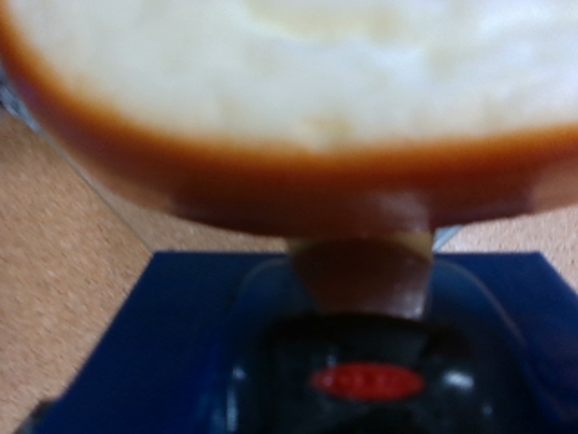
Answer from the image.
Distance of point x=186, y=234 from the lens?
29.0 centimetres
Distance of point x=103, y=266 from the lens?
29.0 centimetres
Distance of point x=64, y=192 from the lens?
29.8 centimetres
